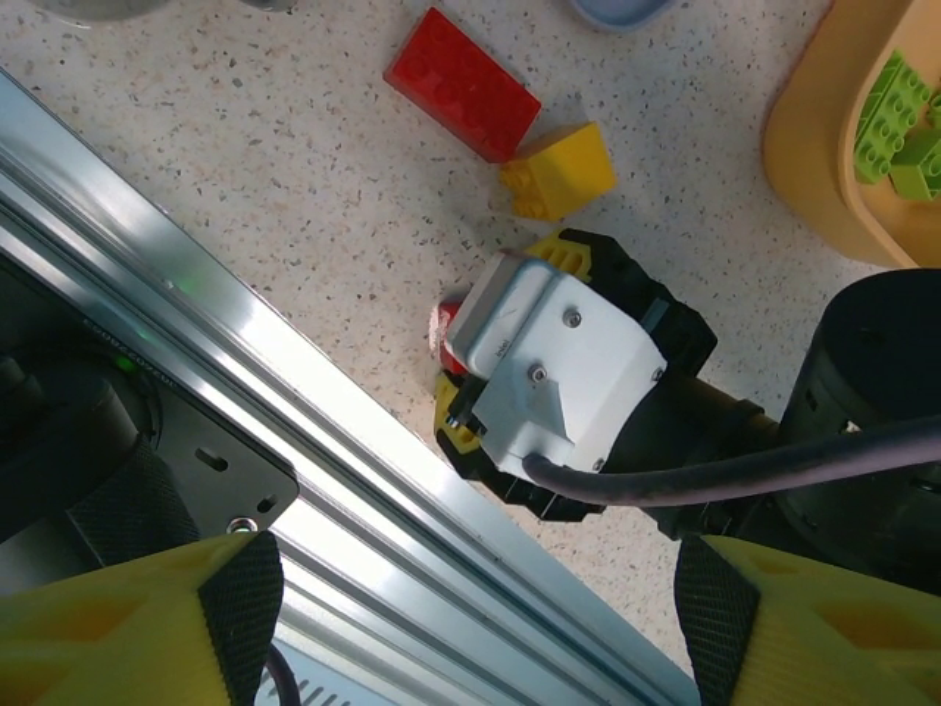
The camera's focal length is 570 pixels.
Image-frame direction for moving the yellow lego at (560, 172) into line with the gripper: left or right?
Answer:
Left
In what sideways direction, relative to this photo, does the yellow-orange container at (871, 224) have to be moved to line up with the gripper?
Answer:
Left
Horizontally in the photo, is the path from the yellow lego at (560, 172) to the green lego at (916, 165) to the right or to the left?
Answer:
Right
